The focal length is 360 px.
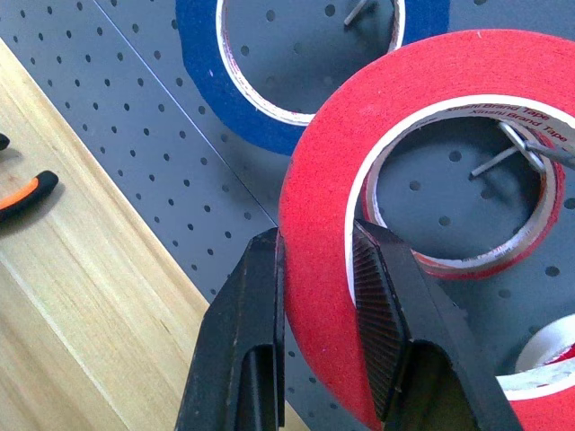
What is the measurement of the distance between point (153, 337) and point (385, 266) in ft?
0.72

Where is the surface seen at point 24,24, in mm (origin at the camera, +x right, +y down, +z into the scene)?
(-205, -150, 279)

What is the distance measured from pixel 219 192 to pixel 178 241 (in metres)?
0.06

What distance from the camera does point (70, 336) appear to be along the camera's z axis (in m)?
0.22

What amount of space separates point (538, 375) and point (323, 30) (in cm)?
15.8

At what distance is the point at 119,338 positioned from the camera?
232 millimetres

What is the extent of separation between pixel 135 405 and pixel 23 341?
7.5 centimetres

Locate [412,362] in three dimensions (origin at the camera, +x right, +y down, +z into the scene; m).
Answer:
(0.023, 0.026, 0.061)

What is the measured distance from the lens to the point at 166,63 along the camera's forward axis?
236 mm

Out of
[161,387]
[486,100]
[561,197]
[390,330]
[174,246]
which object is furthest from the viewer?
[174,246]

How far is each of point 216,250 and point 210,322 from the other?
0.686 feet

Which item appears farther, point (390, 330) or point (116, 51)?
point (116, 51)

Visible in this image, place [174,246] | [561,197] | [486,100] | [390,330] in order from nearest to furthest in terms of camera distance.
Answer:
1. [390,330]
2. [486,100]
3. [561,197]
4. [174,246]

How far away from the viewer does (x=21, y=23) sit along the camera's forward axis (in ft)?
0.92

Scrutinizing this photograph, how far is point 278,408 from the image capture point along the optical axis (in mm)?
64

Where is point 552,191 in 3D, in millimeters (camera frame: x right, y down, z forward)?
(109, -9, 141)

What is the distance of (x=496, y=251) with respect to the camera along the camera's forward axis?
160mm

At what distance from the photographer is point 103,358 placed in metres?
0.22

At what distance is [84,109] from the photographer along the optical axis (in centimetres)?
28.5

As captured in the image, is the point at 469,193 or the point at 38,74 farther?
the point at 38,74

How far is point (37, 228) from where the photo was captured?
9.44 inches

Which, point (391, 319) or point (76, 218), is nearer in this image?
point (391, 319)

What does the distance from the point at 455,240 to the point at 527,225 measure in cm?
3.0
